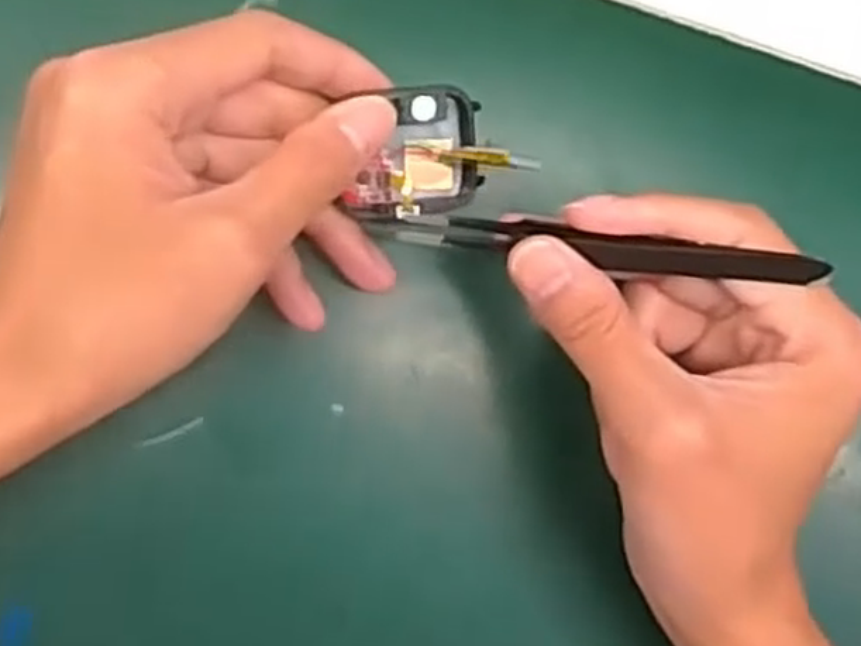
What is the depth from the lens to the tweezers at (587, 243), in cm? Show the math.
Edge pixels: (371, 223), (819, 282)
Real size parallel to the image plane ≈ 12.8 cm
Size in the image = √((819 - 371)² + (282 - 223)²) = 452 px
Focal length ≈ 1060 px
Distance from the camera = focal length × real size / size in the image = 1060 × 12.8 / 452 = 30.0 cm
